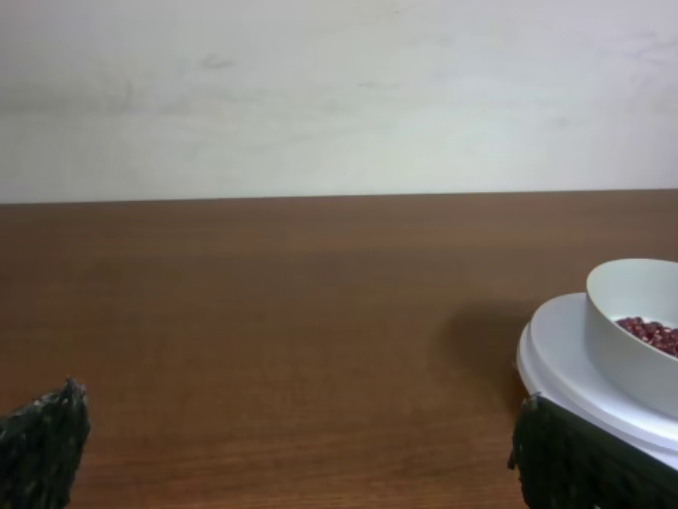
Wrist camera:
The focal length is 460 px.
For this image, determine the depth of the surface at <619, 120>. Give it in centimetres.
63.9 cm
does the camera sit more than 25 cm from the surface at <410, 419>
yes
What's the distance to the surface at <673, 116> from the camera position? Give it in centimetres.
64.7 cm
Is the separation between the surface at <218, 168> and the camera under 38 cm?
no
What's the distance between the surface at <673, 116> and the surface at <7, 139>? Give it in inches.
34.3 in
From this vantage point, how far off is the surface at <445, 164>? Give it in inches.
25.0 in
